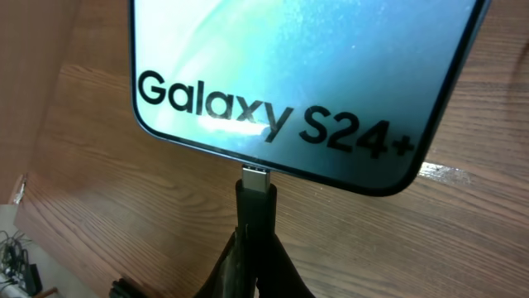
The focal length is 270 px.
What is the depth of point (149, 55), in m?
0.068
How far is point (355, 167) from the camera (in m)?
0.064
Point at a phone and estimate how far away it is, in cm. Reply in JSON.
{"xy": [298, 86], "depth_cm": 6.1}
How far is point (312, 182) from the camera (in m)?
0.377
